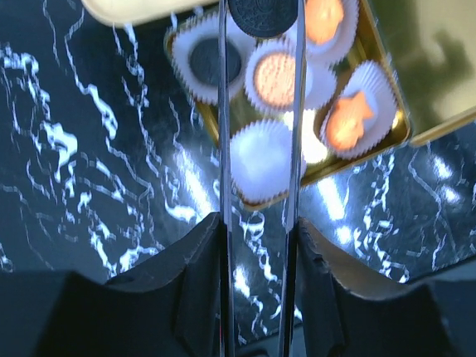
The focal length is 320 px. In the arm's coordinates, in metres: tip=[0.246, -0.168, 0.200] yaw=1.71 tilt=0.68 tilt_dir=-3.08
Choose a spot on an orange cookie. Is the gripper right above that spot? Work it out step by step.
Orange cookie: pixel (344, 129)
Where the gripper would land: (251, 169)
Offset right in the image ≈ 0.087 m
Offset up in the image ≈ 0.039 m
Image right, in the arm's axes = (cos(yaw), sin(yaw)) = (cos(1.71), sin(1.71)) = (-0.139, 0.990)
Image up, in the arm's axes = (-sin(yaw), cos(yaw)) = (-0.990, -0.139)
Move = offset right × image right + offset up × image up = 0.087 × (-0.139, 0.990) + 0.039 × (-0.990, -0.139) = (-0.051, 0.081) m
Goal = tip + move = (0.246, -0.168) + (-0.051, 0.081) = (0.195, -0.087) m
Length of the move = √((-0.051)² + 0.081²) = 0.096 m
Lined up (within 0.02 m)? 0.096 ≥ 0.02, so no
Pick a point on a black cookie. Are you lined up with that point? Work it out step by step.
Black cookie: pixel (264, 4)
Where the gripper would land: (251, 169)
Offset right in the image ≈ 0.001 m
Offset up in the image ≈ 0.095 m
Image right, in the arm's axes = (cos(yaw), sin(yaw)) = (cos(1.71), sin(1.71)) = (-0.139, 0.990)
Image up, in the arm's axes = (-sin(yaw), cos(yaw)) = (-0.990, -0.139)
Move = offset right × image right + offset up × image up = 0.001 × (-0.139, 0.990) + 0.095 × (-0.990, -0.139) = (-0.094, -0.012) m
Goal = tip + move = (0.246, -0.168) + (-0.094, -0.012) = (0.152, -0.180) m
Length of the move = √((-0.094)² + (-0.012)²) = 0.095 m
Lined up (within 0.02 m)? 0.095 ≥ 0.02, so no
